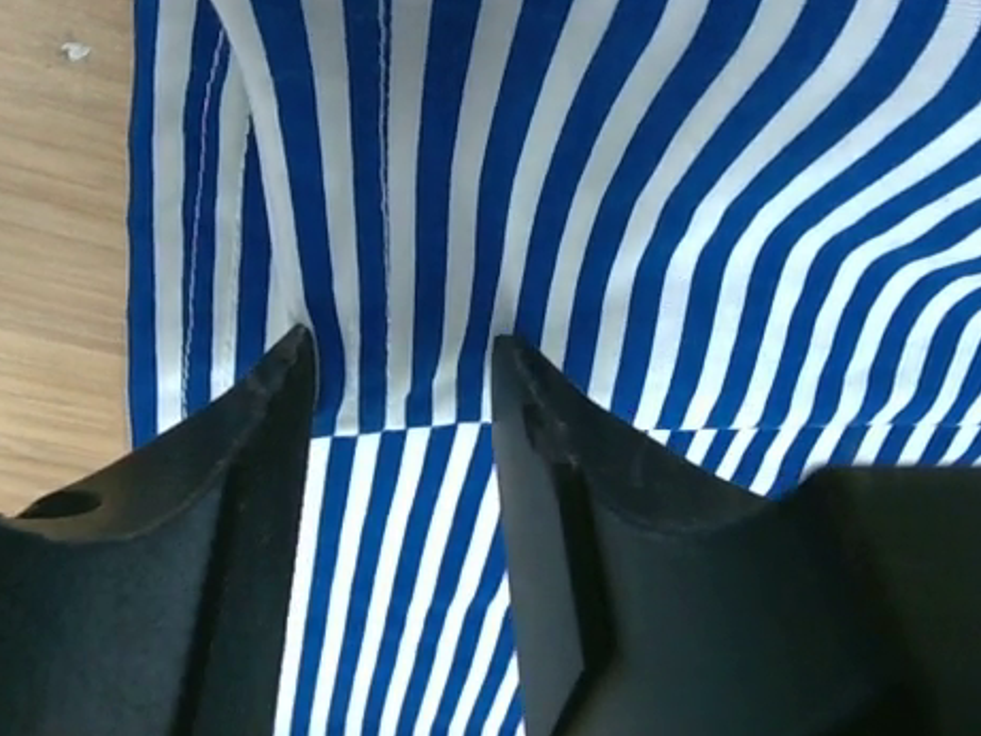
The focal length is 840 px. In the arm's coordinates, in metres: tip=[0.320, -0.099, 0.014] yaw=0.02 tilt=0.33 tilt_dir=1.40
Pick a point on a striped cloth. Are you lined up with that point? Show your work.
Striped cloth: pixel (767, 162)
Where the gripper would land: (406, 349)
Gap right in the picture ~ 0.055 m
Gap up in the picture ~ 0.038 m
Picture right, in the arm's axes = (cos(yaw), sin(yaw)) = (cos(0.02), sin(0.02)) = (1.000, 0.020)
Picture up, in the arm's axes = (-sin(yaw), cos(yaw)) = (-0.020, 1.000)
Move = gap right * picture right + gap up * picture up = 0.055 * (1.000, 0.020) + 0.038 * (-0.020, 1.000) = (0.054, 0.039) m
Goal = tip + move = (0.320, -0.099) + (0.054, 0.039) = (0.374, -0.060) m
Distance to move = sqrt(0.054**2 + 0.039**2) = 0.067 m
Lined up (within 0.02 m)? 0.067 >= 0.02, so no
